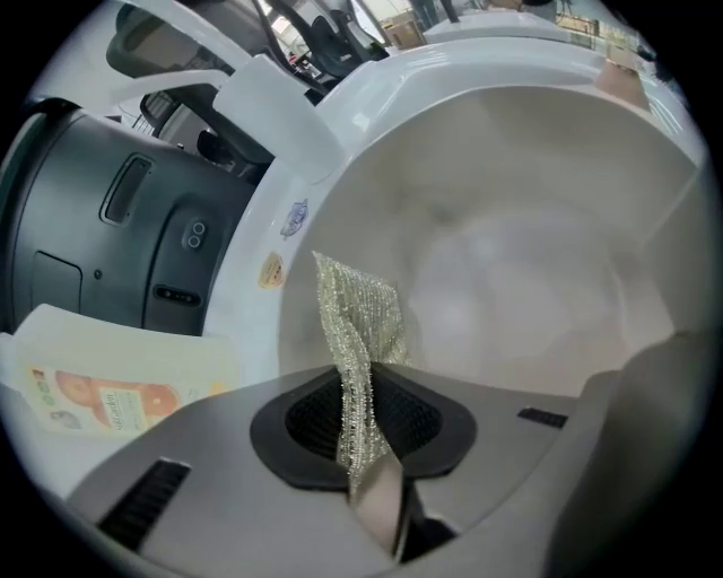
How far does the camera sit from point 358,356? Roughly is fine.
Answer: ~10 cm
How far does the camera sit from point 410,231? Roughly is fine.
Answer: ~15 cm
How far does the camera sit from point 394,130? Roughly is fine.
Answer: ~11 cm
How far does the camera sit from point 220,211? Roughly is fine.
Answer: ~26 cm
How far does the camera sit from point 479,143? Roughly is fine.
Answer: ~10 cm
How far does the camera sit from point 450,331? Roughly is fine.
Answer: ~13 cm
